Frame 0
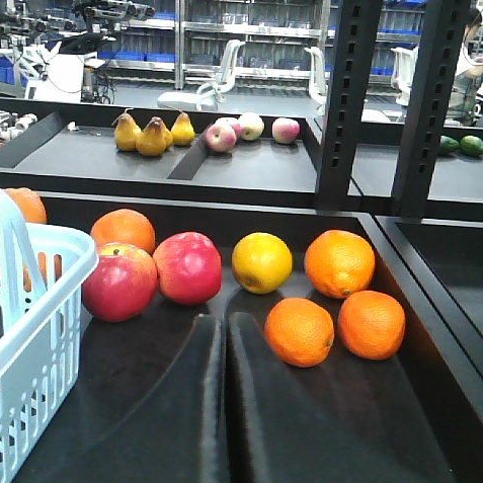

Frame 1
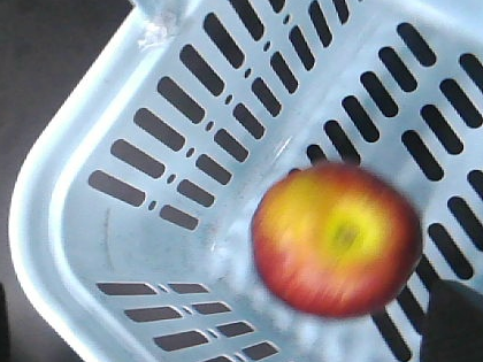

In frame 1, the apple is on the right.
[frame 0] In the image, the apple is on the left.
